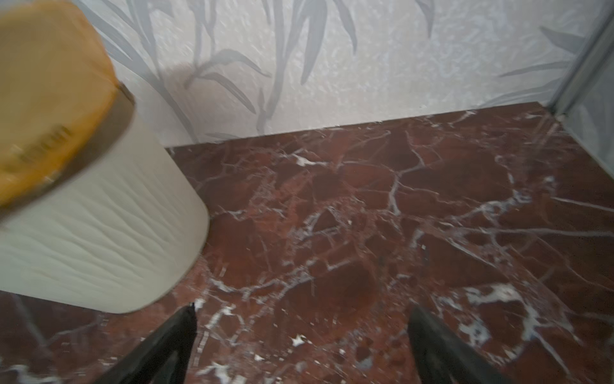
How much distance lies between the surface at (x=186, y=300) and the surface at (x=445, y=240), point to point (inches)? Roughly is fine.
approximately 15 inches
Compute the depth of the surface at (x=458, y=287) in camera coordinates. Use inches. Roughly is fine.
approximately 10 inches
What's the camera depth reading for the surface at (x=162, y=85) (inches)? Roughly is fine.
approximately 20 inches
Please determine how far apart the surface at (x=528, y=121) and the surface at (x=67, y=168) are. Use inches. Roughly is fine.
approximately 25 inches
